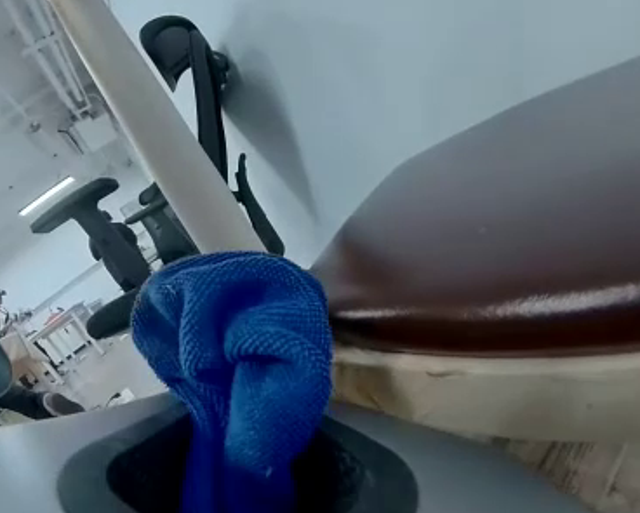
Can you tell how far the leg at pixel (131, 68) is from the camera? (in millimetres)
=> Roughly 94 mm
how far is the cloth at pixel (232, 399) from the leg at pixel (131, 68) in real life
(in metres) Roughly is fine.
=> Roughly 0.16 m
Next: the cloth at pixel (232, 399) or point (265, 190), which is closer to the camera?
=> The cloth at pixel (232, 399)
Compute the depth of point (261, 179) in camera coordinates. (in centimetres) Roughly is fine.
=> Roughly 109 cm
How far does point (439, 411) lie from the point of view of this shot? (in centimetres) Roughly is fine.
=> Roughly 10 cm
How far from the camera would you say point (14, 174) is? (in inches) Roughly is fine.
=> Roughly 97 in
